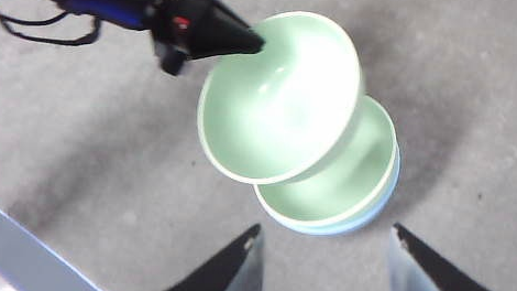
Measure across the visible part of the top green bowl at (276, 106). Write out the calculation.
Real size ≈ 13.7 cm
Edge pixels: (213, 163), (347, 37)
Apparent size = √((347 - 213)² + (163 - 37)²) = 184 px
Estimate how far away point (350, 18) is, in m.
0.602
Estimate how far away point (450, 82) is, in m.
0.527
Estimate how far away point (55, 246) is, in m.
0.521
